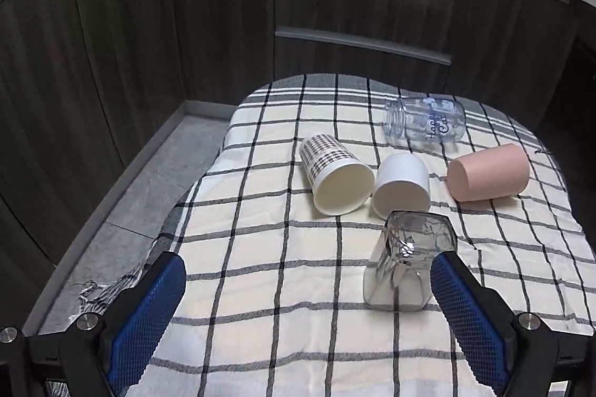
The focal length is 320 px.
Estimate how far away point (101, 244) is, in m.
0.819
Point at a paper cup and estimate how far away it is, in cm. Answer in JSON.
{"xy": [342, 182], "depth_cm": 35.1}
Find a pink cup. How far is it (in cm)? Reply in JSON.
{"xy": [494, 172], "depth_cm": 36.7}
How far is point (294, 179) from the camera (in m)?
0.412
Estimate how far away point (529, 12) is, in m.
0.748
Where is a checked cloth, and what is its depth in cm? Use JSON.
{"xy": [275, 382], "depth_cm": 22.7}
